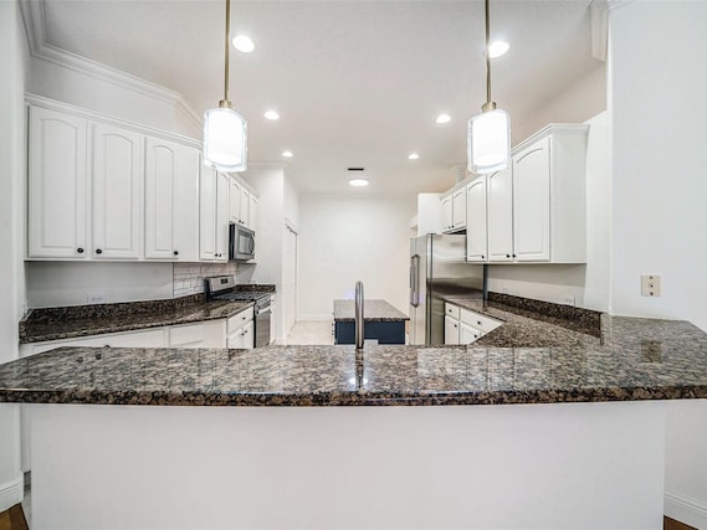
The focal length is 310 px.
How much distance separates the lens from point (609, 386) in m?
0.66

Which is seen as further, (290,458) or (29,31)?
(29,31)

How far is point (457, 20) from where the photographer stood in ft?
5.87

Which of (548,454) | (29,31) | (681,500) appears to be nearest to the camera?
(548,454)

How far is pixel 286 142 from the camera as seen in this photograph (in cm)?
368

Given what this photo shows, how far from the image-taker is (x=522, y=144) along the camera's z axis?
2.46m

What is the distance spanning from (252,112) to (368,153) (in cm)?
155

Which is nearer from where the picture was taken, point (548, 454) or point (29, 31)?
point (548, 454)

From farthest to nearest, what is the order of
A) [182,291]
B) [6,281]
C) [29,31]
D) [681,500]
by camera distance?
[182,291] > [29,31] > [6,281] > [681,500]

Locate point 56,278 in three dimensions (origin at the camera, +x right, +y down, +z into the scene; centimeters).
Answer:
(-196, 9, 215)

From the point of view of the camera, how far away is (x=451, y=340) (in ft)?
10.8

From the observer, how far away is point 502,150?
1233 millimetres

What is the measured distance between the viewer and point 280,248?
4575mm

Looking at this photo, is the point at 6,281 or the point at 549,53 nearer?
the point at 6,281

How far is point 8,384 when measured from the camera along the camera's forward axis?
0.74m

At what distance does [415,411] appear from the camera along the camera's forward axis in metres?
0.79

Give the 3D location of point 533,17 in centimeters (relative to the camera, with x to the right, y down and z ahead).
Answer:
(107, -147, 175)

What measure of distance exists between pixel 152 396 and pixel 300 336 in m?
4.70

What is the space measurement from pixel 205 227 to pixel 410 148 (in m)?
2.54

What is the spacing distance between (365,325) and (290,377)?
185 cm

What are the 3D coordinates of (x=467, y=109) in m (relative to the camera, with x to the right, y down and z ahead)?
(1.09, -1.46, 2.81)

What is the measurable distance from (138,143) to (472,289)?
3.42m

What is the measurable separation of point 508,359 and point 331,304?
5646 millimetres
